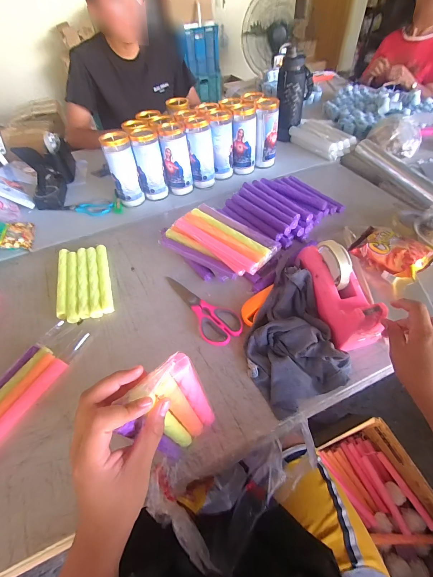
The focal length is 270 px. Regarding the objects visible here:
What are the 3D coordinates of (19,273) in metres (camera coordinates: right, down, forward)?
(-0.460, -0.034, 0.621)

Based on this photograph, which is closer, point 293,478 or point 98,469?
point 98,469

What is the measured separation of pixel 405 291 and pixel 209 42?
2.34m

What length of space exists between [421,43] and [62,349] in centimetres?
190.7

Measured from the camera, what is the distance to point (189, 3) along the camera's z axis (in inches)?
69.89

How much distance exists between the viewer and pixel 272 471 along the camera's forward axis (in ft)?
1.44

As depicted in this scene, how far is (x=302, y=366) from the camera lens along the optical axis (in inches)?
16.70

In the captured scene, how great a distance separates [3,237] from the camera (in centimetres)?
63.6

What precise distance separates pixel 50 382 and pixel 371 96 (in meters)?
1.45

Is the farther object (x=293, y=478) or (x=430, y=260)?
(x=430, y=260)

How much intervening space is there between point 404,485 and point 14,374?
3.449 feet

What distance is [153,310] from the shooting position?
53.0 centimetres

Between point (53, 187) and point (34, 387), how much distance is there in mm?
614

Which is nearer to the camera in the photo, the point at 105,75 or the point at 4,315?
the point at 4,315

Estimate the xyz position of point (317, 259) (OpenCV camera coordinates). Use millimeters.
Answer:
(176, -50, 465)

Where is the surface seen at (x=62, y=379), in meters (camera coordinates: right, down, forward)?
(-0.258, 0.152, 0.444)

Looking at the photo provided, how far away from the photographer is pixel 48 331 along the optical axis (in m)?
0.50

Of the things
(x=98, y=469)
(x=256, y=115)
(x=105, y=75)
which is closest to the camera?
(x=98, y=469)

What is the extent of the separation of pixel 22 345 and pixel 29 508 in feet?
0.85

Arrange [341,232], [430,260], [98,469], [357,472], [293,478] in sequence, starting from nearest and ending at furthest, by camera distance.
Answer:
[98,469] < [293,478] < [430,260] < [341,232] < [357,472]

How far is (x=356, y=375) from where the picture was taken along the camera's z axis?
431 mm

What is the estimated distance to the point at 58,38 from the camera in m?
1.80

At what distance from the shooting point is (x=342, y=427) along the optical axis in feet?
2.83
